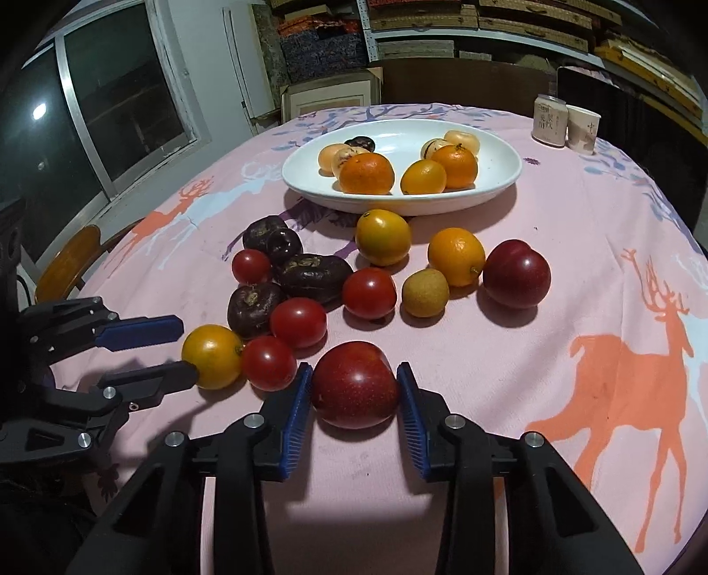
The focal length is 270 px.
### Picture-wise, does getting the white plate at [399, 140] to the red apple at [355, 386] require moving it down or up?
Down.

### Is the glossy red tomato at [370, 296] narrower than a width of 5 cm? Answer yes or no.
Yes.

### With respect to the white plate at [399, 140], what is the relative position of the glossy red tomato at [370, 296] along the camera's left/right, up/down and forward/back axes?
Left 5.3 cm, down 22.2 cm and back 18.5 cm.

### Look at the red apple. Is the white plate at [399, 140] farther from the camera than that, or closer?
Farther.

